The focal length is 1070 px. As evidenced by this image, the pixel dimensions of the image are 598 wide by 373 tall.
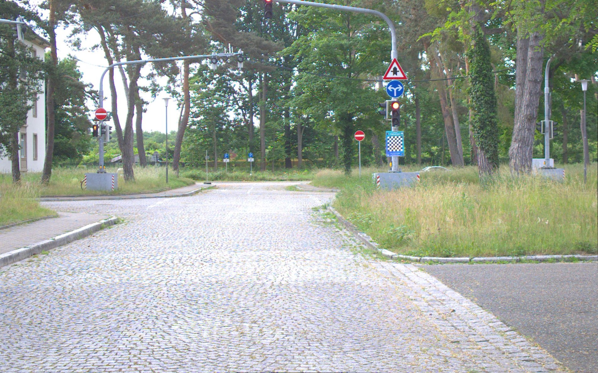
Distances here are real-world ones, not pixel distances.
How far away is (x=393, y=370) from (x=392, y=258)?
9.85 m

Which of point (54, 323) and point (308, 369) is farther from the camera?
point (54, 323)

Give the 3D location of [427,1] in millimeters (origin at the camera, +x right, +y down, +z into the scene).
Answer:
(4234, -5846, 34538)

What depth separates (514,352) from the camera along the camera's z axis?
28.9 feet

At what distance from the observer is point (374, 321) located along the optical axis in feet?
34.3

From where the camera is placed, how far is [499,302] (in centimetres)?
1172

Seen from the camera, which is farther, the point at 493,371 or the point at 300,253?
the point at 300,253

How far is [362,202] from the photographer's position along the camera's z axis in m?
31.3

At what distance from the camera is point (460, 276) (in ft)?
47.4

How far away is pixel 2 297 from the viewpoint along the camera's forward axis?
1226cm

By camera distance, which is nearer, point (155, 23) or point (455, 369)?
point (455, 369)

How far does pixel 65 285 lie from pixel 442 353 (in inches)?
238

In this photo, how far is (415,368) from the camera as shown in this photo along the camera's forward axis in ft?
26.6

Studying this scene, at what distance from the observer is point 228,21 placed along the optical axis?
3086 inches

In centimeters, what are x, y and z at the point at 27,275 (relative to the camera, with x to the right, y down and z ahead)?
(-374, 128, 1482)

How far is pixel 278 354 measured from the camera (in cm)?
842

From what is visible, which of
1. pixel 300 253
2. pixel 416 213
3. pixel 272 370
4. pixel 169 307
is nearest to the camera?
pixel 272 370

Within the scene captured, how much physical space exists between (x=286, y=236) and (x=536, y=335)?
12.6 m

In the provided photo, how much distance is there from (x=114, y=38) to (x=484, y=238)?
1555 inches

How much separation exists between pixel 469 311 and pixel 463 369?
2.98m

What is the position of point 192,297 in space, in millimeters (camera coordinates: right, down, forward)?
(-1166, 1265, 11856)

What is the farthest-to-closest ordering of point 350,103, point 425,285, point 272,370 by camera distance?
point 350,103 → point 425,285 → point 272,370

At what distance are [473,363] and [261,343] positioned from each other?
1.77 m
